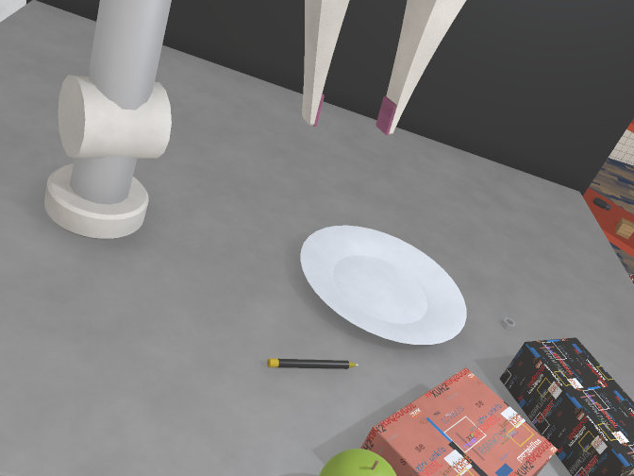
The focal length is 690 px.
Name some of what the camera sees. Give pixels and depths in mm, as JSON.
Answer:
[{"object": "box", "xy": [587, 417], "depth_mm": 726}, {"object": "plate", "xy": [383, 284], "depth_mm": 907}]

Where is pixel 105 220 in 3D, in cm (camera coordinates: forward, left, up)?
(77.2, 23.7, 1.9)

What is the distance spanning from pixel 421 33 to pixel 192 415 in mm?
402

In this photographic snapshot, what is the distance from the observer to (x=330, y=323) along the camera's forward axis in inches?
31.92

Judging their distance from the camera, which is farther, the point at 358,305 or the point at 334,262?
the point at 334,262

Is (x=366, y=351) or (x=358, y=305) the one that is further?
(x=358, y=305)

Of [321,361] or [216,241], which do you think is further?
[216,241]

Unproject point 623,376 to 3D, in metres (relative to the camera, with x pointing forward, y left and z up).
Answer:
(0.935, -0.419, -0.189)

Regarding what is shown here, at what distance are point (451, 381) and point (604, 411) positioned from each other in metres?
0.177

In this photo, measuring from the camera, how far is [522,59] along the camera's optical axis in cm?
130.1

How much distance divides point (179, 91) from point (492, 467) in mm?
811

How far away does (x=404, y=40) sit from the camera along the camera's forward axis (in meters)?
0.437

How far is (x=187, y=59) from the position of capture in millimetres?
1292

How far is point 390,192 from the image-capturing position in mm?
1141

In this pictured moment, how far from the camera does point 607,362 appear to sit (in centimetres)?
95.0

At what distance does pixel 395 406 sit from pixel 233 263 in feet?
0.851

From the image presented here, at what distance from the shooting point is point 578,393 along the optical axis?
755 mm

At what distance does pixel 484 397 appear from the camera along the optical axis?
2.354 ft
